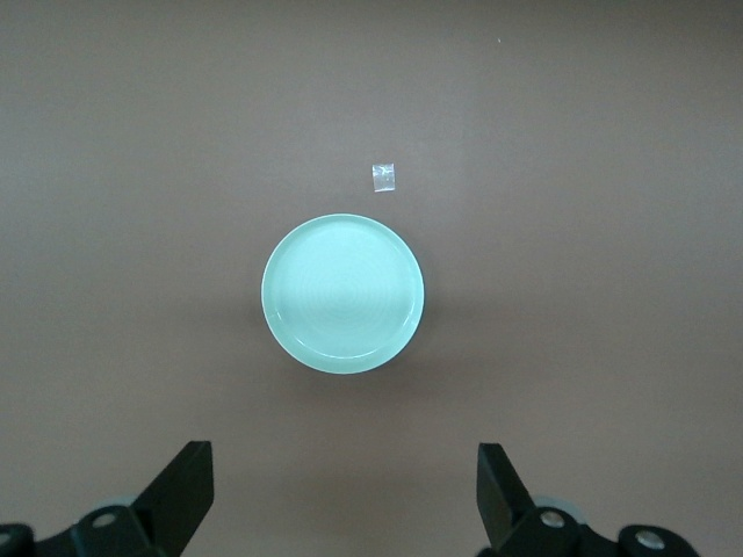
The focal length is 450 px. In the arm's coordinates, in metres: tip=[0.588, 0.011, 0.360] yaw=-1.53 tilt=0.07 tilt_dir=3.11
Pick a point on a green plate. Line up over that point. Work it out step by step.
Green plate: at (341, 290)
Where the gripper would land: (368, 287)
Offset right in the image: about -0.030 m
Offset up in the image: about -0.003 m
Image right, in the arm's axes = (cos(yaw), sin(yaw)) = (cos(-1.53), sin(-1.53)) = (0.041, -0.999)
Image up, in the arm's axes = (-sin(yaw), cos(yaw)) = (0.999, 0.041)
Move = offset right * image right + offset up * image up = -0.030 * (0.041, -0.999) + (-0.003) * (0.999, 0.041) = (-0.004, 0.030) m
Goal = tip + move = (0.588, 0.011) + (-0.004, 0.030) = (0.584, 0.041) m
Length of the move = sqrt((-0.004)^2 + 0.030^2) = 0.030 m
Lined up already (within 0.02 m)? 0.030 >= 0.02, so no
